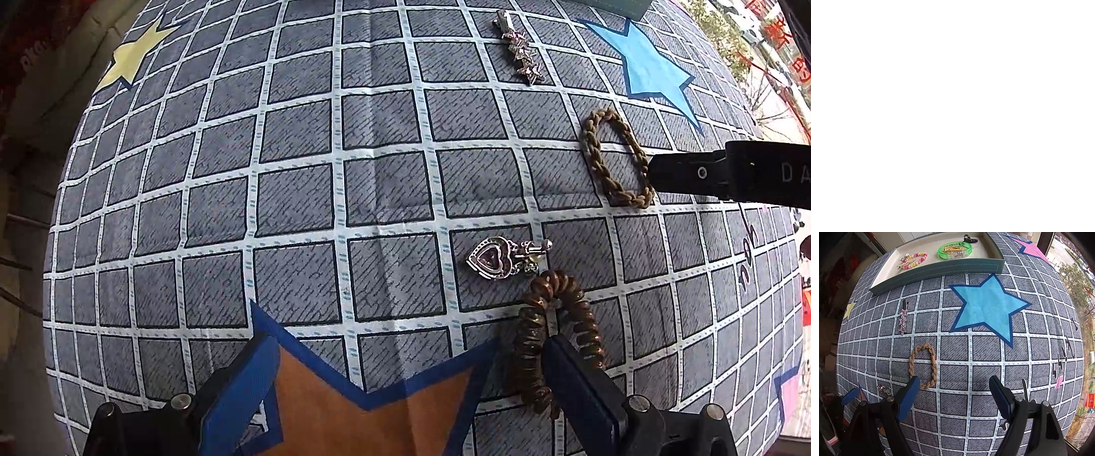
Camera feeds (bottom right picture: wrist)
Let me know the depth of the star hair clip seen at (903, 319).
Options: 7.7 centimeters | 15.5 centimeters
15.5 centimeters
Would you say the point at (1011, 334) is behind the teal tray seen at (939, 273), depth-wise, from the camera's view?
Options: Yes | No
No
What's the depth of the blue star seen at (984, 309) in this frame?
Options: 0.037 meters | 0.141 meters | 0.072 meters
0.141 meters
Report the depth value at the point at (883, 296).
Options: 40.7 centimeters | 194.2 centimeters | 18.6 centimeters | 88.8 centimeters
18.6 centimeters
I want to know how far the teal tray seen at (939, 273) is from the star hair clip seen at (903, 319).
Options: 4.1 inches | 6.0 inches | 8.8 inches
4.1 inches
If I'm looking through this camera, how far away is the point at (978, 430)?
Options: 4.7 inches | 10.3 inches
4.7 inches
